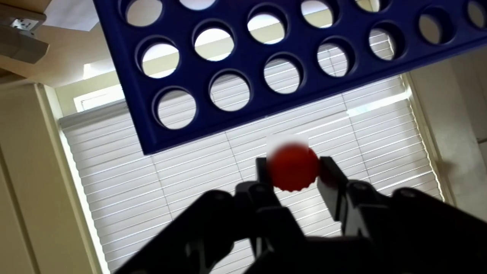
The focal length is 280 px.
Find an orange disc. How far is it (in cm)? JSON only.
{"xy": [293, 164], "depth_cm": 15.4}
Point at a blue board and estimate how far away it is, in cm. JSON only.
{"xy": [181, 23], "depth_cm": 16.6}
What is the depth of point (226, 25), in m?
0.169
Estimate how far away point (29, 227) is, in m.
0.636
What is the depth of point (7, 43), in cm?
35.1
